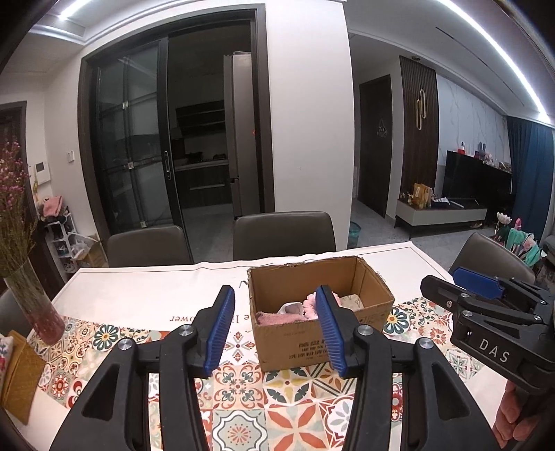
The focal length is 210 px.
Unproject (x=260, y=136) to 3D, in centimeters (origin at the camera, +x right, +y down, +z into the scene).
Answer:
(-9.4, -65.1, 128.9)

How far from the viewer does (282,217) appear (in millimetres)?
774

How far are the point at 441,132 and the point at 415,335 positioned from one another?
304.9 centimetres

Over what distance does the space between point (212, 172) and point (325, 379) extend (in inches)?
130.62

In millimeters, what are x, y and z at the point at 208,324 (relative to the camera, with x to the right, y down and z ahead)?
(-30, 40, 87)

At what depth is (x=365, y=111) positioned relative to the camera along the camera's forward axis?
2864mm

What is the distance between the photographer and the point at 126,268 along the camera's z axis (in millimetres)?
670

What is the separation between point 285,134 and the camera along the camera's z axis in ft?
4.229

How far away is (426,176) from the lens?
228.4 centimetres

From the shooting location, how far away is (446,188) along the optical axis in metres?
2.241

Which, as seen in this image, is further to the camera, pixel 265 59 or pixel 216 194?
pixel 216 194

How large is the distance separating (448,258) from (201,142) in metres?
3.970

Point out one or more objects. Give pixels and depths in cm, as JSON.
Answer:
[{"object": "cardboard box", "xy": [312, 347], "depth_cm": 31.6}, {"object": "pink towel", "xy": [274, 318], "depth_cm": 33.9}, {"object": "white cloth", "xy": [291, 307], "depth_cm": 35.5}]

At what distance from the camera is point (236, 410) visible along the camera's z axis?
271 millimetres

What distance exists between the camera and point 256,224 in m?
0.767

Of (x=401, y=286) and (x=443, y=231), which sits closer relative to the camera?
(x=401, y=286)

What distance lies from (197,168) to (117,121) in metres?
1.991

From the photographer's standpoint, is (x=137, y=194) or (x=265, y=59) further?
(x=137, y=194)
